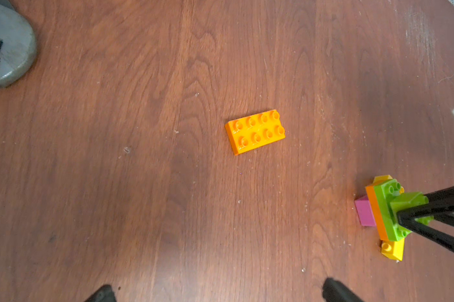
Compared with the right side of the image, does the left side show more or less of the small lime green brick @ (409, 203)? less
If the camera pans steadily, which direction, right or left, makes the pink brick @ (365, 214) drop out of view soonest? left
